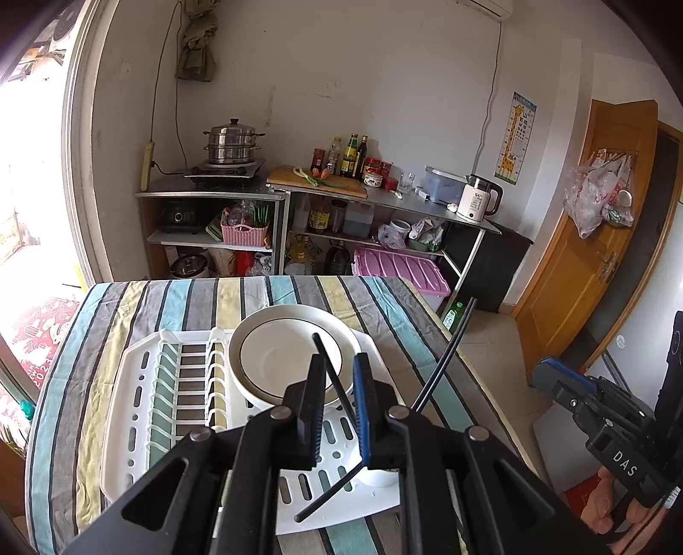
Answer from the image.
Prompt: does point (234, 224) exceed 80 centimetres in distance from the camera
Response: Yes

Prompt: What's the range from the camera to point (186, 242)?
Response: 111.5 centimetres

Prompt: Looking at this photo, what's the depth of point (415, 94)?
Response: 114.8 centimetres

